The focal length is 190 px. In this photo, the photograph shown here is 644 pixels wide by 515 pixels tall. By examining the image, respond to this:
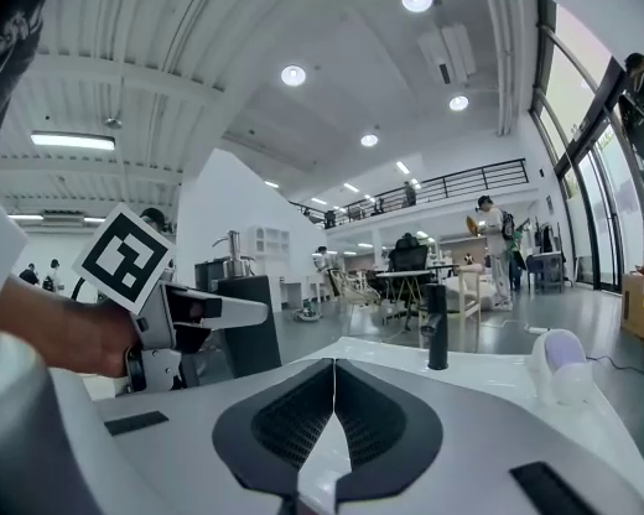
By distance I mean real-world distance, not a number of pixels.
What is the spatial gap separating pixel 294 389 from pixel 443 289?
36.3 cm

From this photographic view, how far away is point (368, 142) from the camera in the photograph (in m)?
5.079

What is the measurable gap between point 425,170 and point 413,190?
2.354ft

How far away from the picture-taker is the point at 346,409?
8.4 cm

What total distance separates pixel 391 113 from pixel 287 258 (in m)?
4.673

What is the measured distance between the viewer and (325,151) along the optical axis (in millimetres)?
5816

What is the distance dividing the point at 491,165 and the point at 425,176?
190.9cm

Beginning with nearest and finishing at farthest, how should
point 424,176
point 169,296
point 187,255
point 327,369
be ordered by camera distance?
point 327,369, point 169,296, point 187,255, point 424,176

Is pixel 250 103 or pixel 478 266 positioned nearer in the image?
pixel 478 266

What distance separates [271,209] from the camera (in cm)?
440.2

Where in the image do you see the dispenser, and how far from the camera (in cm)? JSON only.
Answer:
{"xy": [258, 347], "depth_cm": 22.7}

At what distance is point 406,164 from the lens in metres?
5.214

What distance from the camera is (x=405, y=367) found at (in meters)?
0.355

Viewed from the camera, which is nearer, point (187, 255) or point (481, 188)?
point (187, 255)

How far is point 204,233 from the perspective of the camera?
3.038m

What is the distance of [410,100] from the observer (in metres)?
3.626

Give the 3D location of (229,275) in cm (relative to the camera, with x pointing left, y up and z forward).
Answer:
(11.7, -2.2, 22.8)

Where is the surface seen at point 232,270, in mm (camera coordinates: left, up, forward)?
(114, -16, 229)
